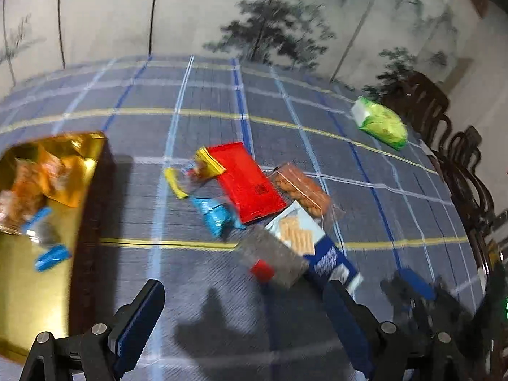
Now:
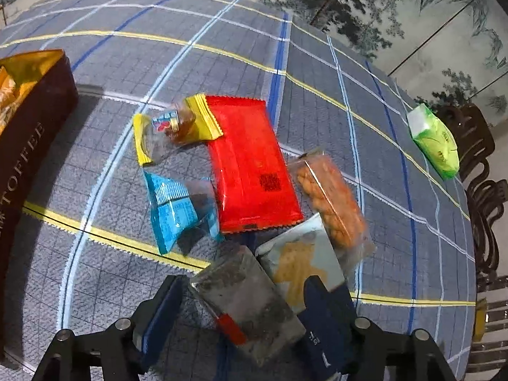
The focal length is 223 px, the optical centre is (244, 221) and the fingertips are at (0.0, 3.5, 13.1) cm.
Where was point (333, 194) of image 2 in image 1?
[301, 186]
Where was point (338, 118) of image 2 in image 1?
[294, 136]
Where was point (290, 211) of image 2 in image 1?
[278, 203]
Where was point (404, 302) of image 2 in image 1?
[384, 244]
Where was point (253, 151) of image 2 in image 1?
[245, 175]
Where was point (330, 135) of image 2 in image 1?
[291, 150]
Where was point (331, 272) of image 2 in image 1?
[314, 231]
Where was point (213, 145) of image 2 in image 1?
[221, 178]
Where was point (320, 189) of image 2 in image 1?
[292, 185]
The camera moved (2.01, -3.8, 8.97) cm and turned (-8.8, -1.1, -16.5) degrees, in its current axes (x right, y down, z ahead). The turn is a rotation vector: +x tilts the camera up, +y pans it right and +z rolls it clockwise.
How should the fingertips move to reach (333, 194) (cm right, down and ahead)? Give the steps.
Match in image 1: (301, 186)
Lens distortion: small
Without the rotation = (301, 186) rotated by (8.8, 1.1, 16.5) degrees = (320, 169)
Shift in y = 169 − 194 = -25 px
Pixels from centre = 169 − 221 = -52 px
Depth = (focal length × move down − pixels from centre × move ahead) ÷ shift = (223 × (-3.8) − (-52) × 8.97) ÷ (-25) = (-847.4 − (-466.44)) ÷ (-25) = -380.96 ÷ (-25) = 15.2 cm
Right of the camera ≈ 6.5 cm
Down from the camera ≈ -2.0 cm
Offset = (right, down, depth) − fingertips = (6.5, -2.0, 15.2) − (0.0, 3.5, 13.1) = (6.5, -5.5, 2.1) cm
Between the fingers? no
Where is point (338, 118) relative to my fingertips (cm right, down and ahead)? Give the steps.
Match in image 1: (294, 136)
Lens distortion: too large to triangulate
Depth by eye ≈ 21.9 cm
Right of the camera ≈ 10.8 cm
Down from the camera ≈ -11.8 cm
Offset = (right, down, depth) − fingertips = (10.8, -11.8, 21.9) − (0.0, 3.5, 13.1) = (10.8, -15.3, 8.8) cm
Between the fingers? no
